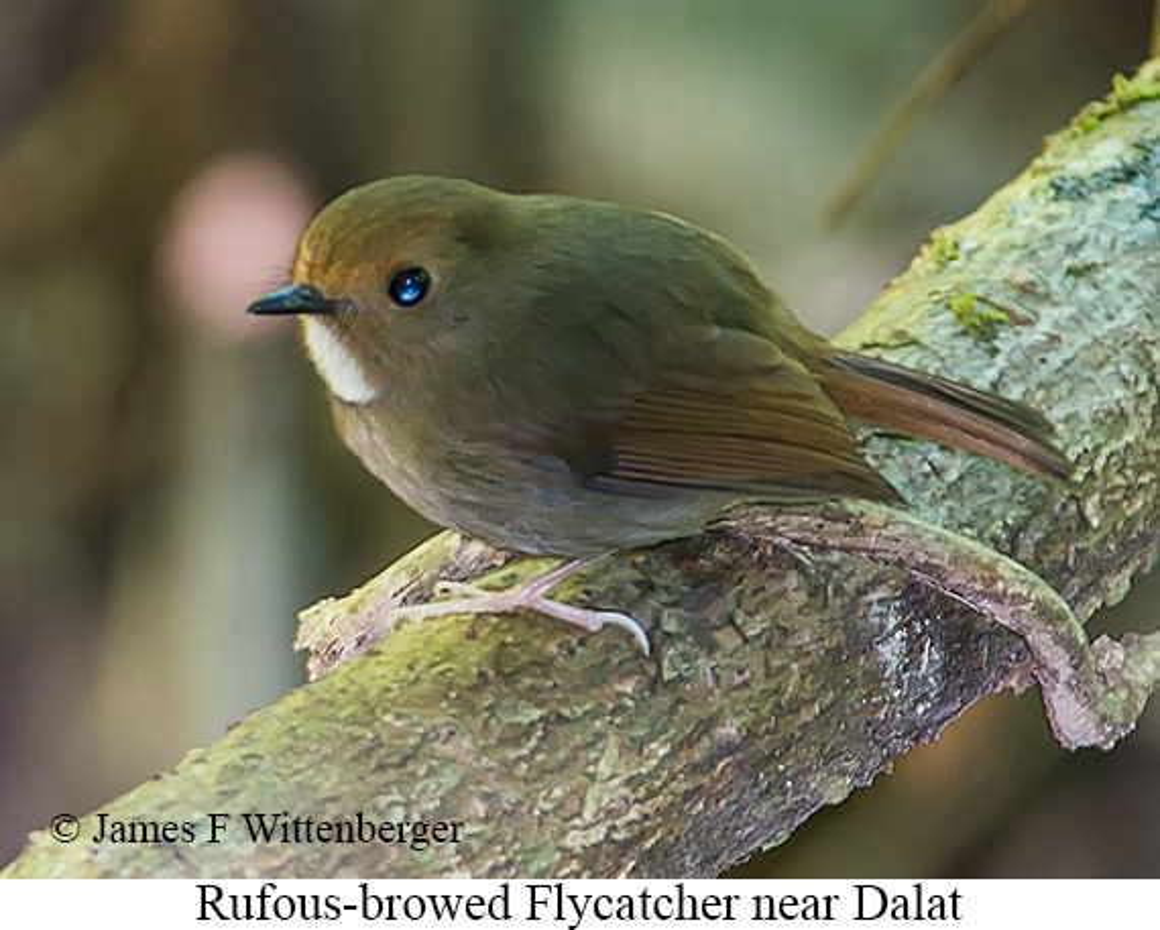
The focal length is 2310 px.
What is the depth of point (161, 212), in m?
0.357
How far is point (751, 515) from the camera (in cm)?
27.1
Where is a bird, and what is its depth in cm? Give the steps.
Pixel: (591, 377)
Edges: (249, 310), (1067, 475)
Size in the image = sqrt((1067 - 249)**2 + (475 - 310)**2) = 834 px
Real size ~ 9.7 cm
Depth = focal length * real size / size in the image = 2310 * 9.7 / 834 = 26.9 cm
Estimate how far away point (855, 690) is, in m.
0.259
